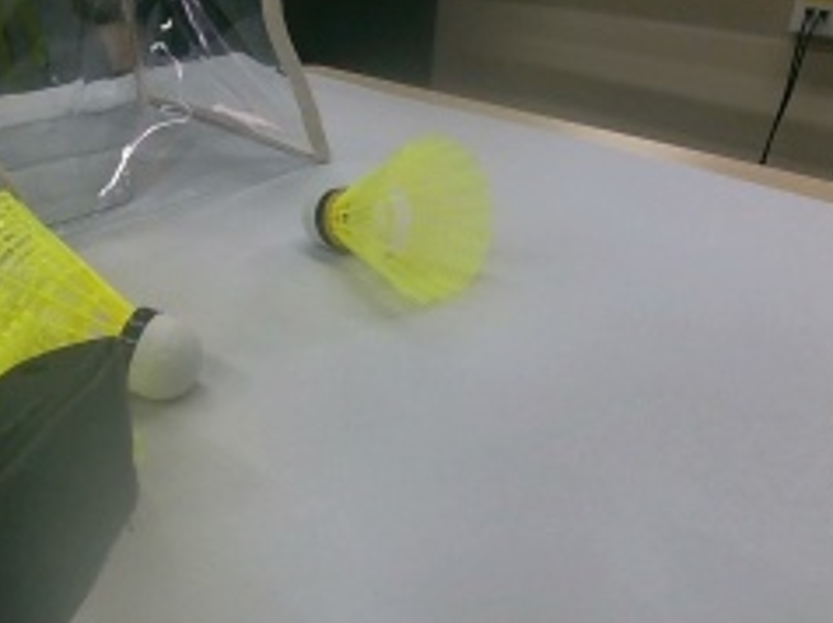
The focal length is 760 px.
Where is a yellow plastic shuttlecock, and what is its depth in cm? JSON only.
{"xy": [407, 218], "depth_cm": 32.7}
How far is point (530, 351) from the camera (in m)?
0.272
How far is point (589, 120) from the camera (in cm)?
166.7
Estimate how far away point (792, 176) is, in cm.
50.5
